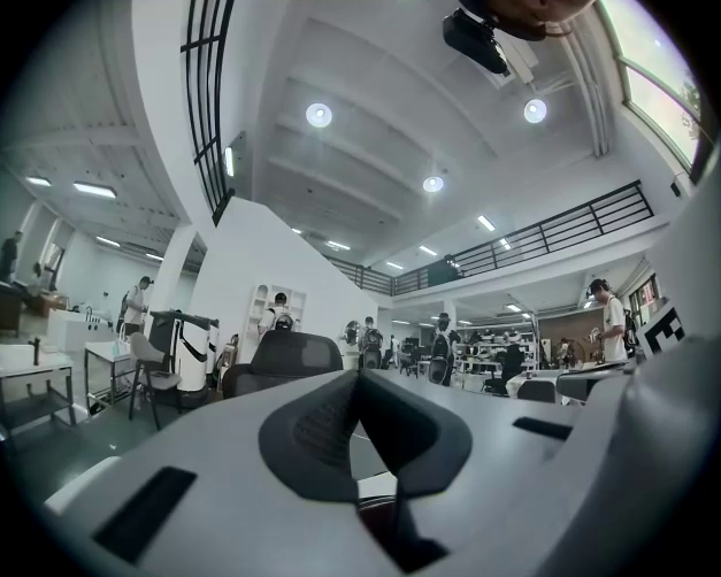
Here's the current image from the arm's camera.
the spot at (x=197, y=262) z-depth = 393.0 cm
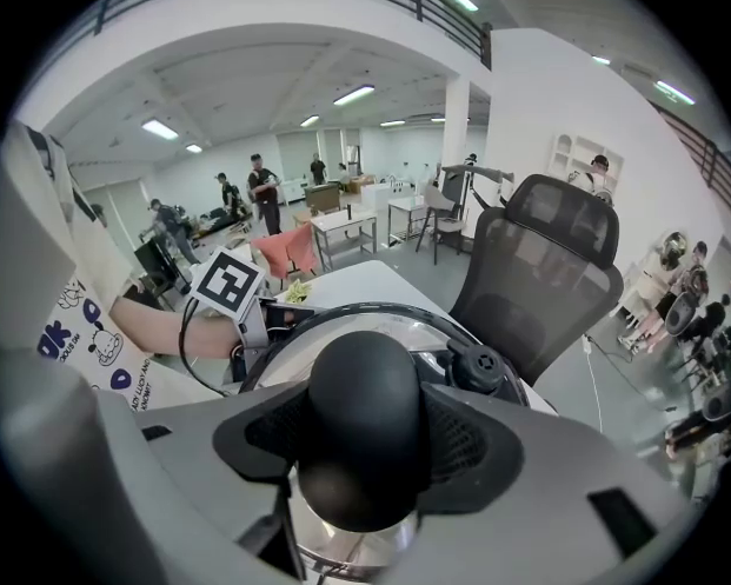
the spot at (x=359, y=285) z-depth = 62.5 cm
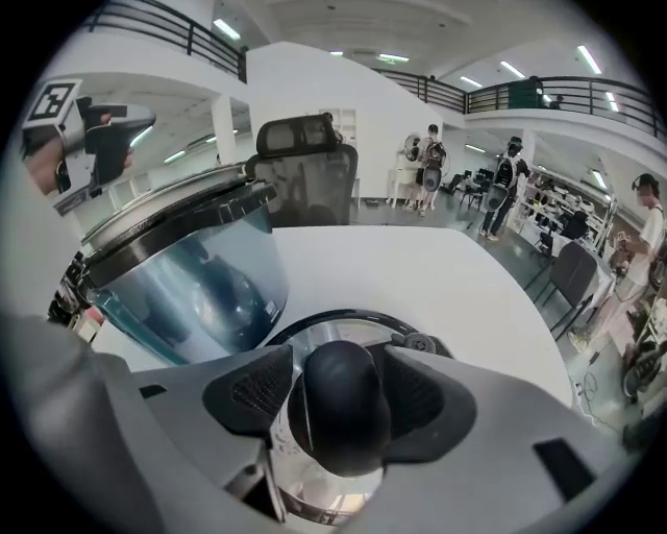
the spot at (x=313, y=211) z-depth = 70.6 cm
